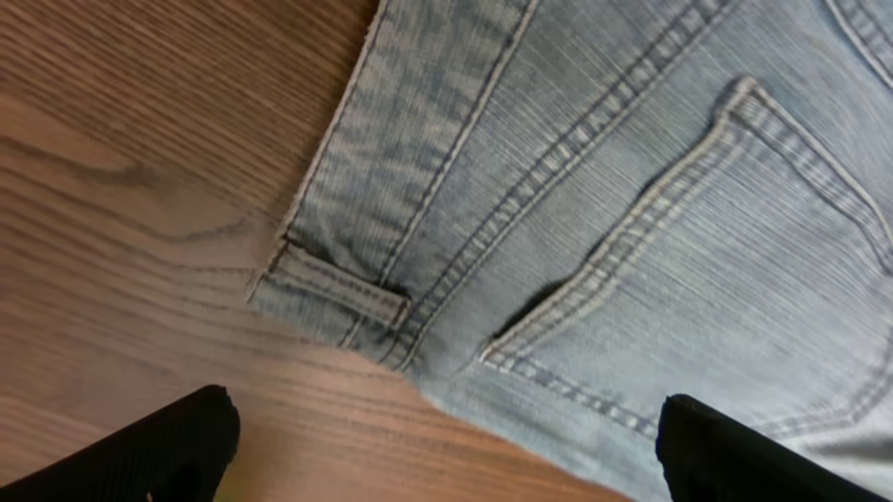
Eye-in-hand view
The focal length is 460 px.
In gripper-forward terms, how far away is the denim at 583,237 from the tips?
Approximately 0.096m
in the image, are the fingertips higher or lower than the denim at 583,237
Lower
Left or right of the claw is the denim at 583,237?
Right
